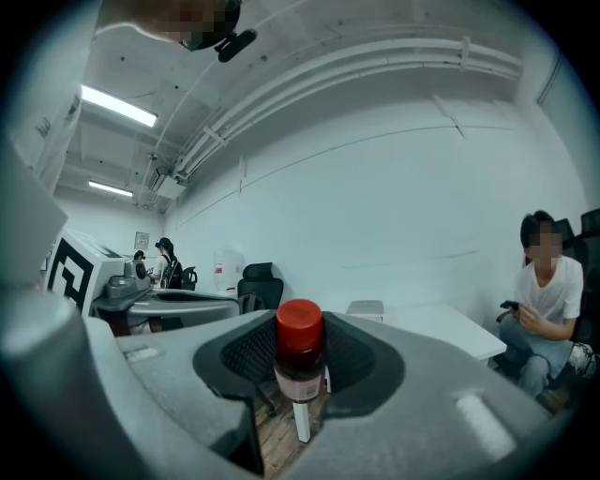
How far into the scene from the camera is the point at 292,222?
1.260 m

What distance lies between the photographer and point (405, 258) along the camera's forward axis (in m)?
0.822

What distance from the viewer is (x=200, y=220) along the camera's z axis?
213.4cm

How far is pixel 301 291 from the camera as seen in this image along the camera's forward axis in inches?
44.57

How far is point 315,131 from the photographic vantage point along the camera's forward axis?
50.94 inches

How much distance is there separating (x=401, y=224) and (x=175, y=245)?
13.272ft

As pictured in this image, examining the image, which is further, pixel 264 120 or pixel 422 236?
pixel 264 120

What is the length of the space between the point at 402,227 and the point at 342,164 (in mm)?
706

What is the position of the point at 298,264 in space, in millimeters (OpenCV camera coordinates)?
(-28, 220, 1178)

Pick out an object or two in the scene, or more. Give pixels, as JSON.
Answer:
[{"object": "red-capped small bottle", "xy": [301, 354]}]

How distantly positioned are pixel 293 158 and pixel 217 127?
1047 mm

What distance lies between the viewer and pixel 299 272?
1166 millimetres

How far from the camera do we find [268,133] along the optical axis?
1638 mm

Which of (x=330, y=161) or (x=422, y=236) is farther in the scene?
(x=330, y=161)

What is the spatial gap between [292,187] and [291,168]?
226 mm

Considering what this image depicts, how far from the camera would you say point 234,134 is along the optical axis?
1.424m

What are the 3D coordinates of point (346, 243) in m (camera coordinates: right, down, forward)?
(0.330, 0.034, 1.024)

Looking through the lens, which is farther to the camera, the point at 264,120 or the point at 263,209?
the point at 264,120
